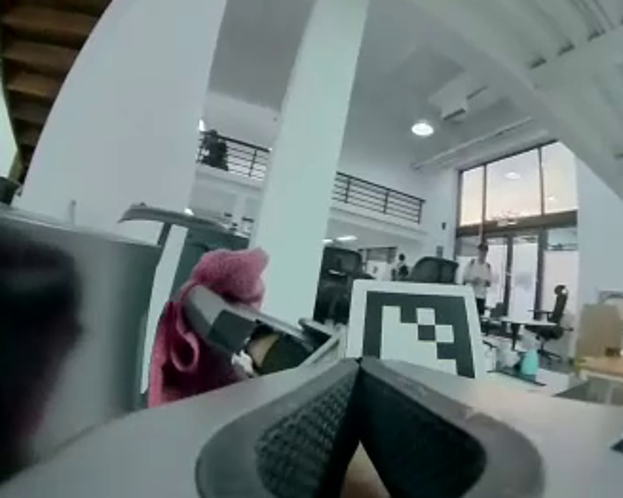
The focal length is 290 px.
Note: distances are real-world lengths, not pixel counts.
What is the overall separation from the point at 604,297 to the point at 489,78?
173.89 inches

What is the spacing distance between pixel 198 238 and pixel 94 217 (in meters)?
0.65

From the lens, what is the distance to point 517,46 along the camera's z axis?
1.41 m

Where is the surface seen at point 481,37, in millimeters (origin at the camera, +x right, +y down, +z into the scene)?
(1036, -1325, 1314)

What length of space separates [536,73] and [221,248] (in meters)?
2.43

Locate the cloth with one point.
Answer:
[175,369]

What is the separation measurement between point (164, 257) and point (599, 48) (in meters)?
2.83

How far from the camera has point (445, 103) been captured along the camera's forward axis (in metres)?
5.30

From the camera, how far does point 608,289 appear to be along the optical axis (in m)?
3.24

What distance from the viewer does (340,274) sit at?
201.9cm

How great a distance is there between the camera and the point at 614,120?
1.64 metres

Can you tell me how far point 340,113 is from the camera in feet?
3.14

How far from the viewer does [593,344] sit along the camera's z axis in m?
3.21

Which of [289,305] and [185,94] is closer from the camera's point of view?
[289,305]

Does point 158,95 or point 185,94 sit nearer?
point 158,95

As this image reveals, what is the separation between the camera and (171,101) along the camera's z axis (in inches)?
84.22

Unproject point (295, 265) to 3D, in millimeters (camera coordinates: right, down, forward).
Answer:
(-50, 50, 894)

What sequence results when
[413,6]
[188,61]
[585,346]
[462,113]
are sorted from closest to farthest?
[413,6]
[188,61]
[585,346]
[462,113]
